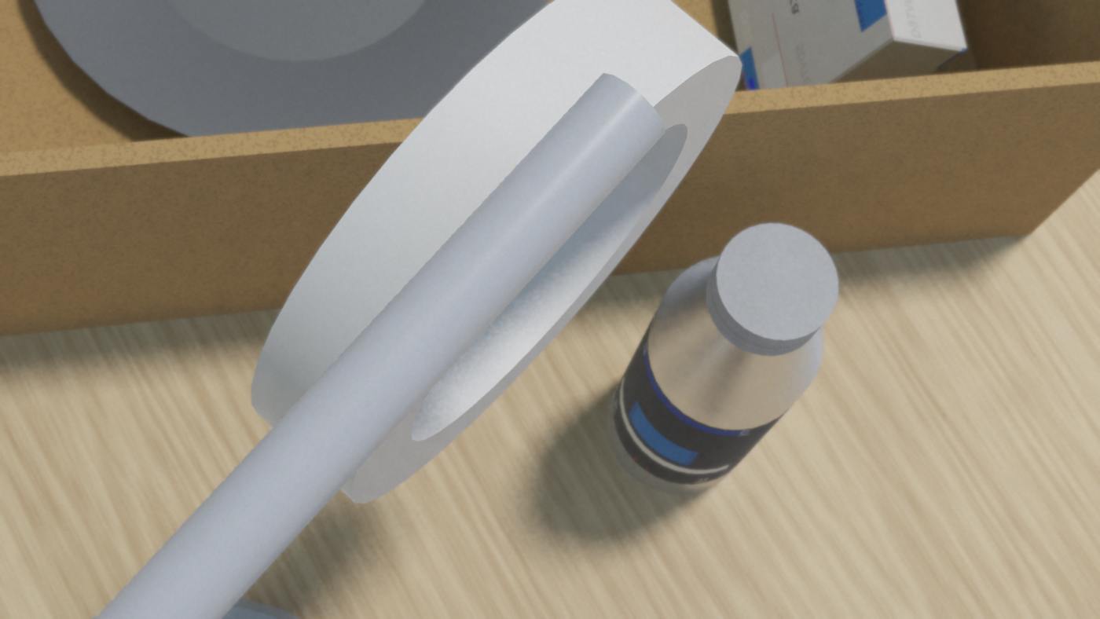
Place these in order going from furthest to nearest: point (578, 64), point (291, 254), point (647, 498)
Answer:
point (647, 498) → point (291, 254) → point (578, 64)

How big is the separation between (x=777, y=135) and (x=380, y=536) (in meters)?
0.173

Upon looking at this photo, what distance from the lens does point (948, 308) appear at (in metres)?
0.541

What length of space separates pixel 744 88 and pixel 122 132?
0.210 metres

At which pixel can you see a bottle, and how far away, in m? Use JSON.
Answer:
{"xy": [723, 359], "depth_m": 0.405}

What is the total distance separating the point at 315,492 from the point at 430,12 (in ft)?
1.144

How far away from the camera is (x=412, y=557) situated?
0.495 metres

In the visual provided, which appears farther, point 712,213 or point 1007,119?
point 712,213

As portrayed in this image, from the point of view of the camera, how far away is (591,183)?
23.1 cm

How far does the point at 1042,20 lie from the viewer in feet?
1.692

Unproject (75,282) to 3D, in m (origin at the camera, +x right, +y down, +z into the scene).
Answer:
(-0.138, -0.008, 0.469)

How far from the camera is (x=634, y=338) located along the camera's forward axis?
52.6 cm

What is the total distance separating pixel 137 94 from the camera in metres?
0.515

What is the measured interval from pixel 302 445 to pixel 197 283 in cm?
27.5

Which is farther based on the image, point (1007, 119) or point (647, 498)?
point (647, 498)

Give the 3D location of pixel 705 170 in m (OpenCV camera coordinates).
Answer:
(0.044, -0.039, 0.456)

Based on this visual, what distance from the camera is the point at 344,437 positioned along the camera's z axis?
22.1 centimetres

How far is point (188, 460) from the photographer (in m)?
0.498
